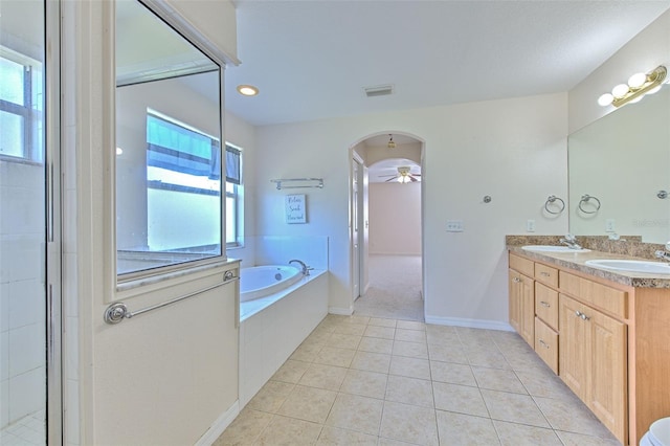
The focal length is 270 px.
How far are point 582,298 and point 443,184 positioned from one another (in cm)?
166

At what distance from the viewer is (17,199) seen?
1010 millimetres

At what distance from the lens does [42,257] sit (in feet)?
2.94

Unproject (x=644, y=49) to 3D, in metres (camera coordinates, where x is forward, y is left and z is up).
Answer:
(1.82, -2.06, 1.16)

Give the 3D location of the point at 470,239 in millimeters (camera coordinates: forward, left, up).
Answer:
(2936, -1463, -175)

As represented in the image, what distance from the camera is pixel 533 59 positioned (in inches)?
82.4

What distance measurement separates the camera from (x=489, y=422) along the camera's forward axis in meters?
1.56

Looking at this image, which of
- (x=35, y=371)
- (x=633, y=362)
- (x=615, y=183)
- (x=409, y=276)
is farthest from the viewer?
(x=409, y=276)

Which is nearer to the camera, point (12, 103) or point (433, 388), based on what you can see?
point (12, 103)

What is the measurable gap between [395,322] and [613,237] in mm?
2075

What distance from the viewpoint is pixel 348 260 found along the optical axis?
3316 millimetres

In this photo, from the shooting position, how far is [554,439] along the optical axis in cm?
144

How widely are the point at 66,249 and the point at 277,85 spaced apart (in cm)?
210

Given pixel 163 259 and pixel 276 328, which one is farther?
pixel 276 328

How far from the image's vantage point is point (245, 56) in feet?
6.60

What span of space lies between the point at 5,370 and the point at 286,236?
258cm

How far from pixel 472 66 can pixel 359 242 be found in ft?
8.28

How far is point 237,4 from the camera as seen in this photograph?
1541mm

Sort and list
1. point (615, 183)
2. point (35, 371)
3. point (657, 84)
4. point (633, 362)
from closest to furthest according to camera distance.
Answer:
1. point (35, 371)
2. point (633, 362)
3. point (657, 84)
4. point (615, 183)

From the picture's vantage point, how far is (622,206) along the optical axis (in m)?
2.18

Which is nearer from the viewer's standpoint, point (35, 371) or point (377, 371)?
point (35, 371)

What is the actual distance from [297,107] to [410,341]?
268 centimetres

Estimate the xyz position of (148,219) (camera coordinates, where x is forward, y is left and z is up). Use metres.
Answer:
(1.42, 0.98, 0.02)
